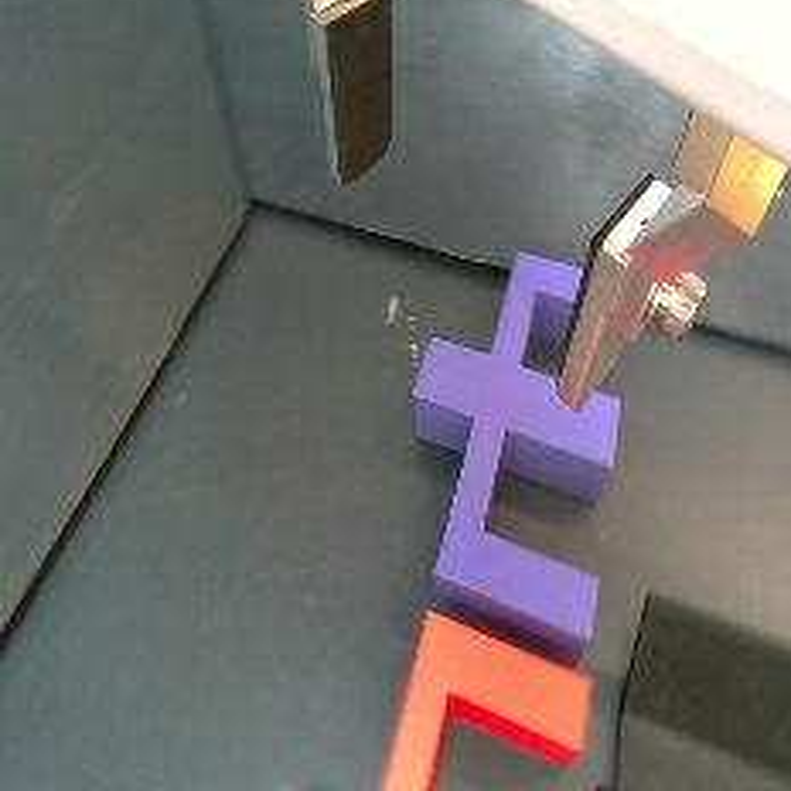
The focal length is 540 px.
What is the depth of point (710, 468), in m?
0.282
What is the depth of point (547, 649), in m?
0.238
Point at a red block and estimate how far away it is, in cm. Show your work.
Location: (523, 697)
Endpoints: (407, 700), (585, 747)
Span in pixels = sqrt((585 - 407)^2 + (747 - 700)^2) = 184 px
Real span ≈ 6.8 cm
Depth = focal length * real span / span in pixels = 540 * 6.8 / 184 = 20.0 cm
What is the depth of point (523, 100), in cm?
32.9
